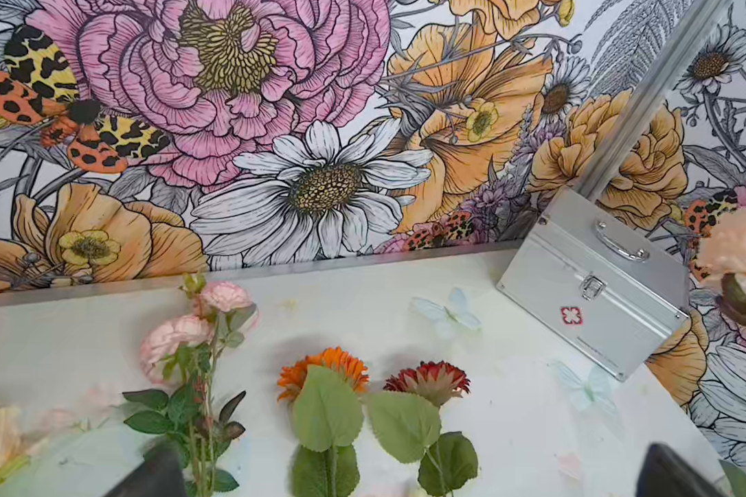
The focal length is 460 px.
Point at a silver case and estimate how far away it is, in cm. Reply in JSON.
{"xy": [584, 265], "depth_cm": 73.1}
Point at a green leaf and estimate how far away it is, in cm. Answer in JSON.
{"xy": [405, 417], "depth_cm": 54.4}
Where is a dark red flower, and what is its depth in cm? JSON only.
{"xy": [437, 379], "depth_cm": 55.6}
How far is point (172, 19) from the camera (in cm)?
43.3
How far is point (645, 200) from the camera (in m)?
0.876
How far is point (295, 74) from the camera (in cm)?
52.5
